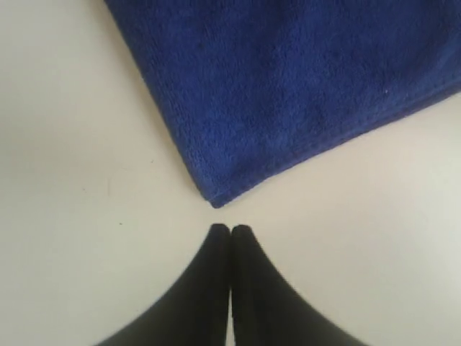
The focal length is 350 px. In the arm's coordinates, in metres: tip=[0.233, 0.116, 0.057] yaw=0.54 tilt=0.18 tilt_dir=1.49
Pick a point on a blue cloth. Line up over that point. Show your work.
Blue cloth: pixel (261, 84)
Where the gripper would land: (215, 201)
Gap right in the picture: about 0.020 m
Gap up in the picture: about 0.055 m
Picture right, in the arm's axes = (cos(yaw), sin(yaw)) = (cos(0.54), sin(0.54)) = (0.858, 0.514)
Picture up, in the arm's axes = (-sin(yaw), cos(yaw)) = (-0.514, 0.858)
Move = gap right * picture right + gap up * picture up = 0.020 * (0.858, 0.514) + 0.055 * (-0.514, 0.858) = (-0.011, 0.057) m
Goal = tip + move = (0.233, 0.116) + (-0.011, 0.057) = (0.222, 0.173) m
Distance to move = sqrt((-0.011)^2 + 0.057^2) = 0.058 m
Lined up already (within 0.02 m)? 0.058 >= 0.02, so no
